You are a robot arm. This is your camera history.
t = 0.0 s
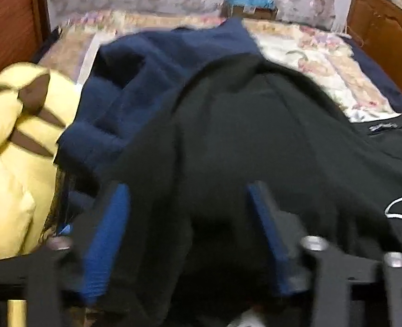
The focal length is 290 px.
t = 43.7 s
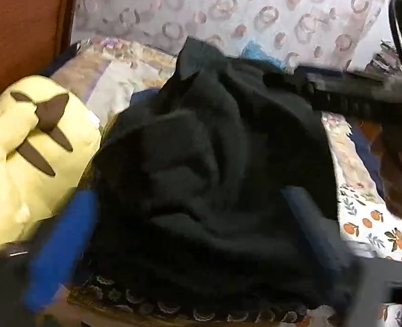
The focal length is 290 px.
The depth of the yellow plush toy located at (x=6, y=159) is thirty centimetres.
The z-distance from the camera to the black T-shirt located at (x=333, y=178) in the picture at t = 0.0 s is seventeen centimetres.
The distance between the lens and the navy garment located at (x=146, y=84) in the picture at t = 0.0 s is eighteen centimetres.
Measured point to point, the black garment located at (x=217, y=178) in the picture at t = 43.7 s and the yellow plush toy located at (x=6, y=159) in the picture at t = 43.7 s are twenty-nine centimetres apart.
